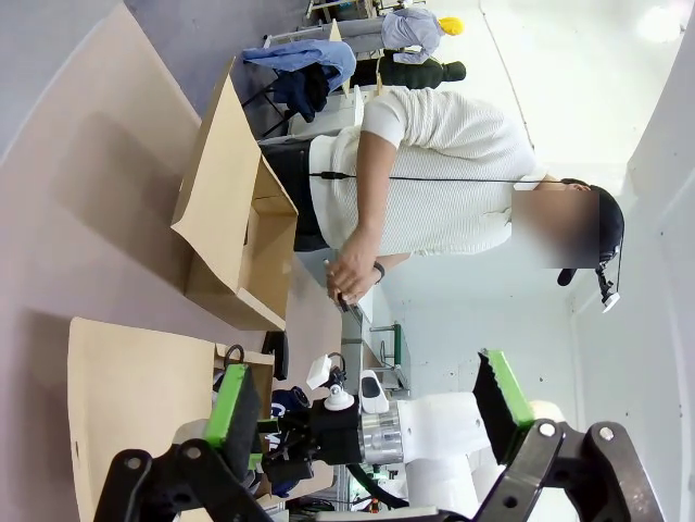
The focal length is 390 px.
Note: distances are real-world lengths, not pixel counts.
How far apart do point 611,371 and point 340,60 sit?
10.347 feet

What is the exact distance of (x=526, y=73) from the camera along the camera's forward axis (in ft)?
9.083

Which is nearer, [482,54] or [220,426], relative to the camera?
[220,426]

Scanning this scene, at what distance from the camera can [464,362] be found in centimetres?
364.8

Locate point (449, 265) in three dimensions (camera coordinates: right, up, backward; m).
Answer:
(0.932, 0.008, -3.532)

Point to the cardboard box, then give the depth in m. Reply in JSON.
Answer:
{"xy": [261, 249], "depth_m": 0.709}

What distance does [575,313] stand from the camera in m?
3.493

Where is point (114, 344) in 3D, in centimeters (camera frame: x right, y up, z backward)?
(-21.3, -7.1, -31.3)

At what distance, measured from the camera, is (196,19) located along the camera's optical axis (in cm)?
176.3

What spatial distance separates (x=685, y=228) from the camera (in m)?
1.818

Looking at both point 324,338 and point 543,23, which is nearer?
point 324,338

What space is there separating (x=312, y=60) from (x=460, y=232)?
1.842 m

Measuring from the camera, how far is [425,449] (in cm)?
47.7

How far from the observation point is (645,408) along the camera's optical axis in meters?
2.085

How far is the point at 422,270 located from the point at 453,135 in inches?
113.26

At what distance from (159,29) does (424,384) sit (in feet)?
11.661

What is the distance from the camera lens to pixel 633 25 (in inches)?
89.75

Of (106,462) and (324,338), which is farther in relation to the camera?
(324,338)
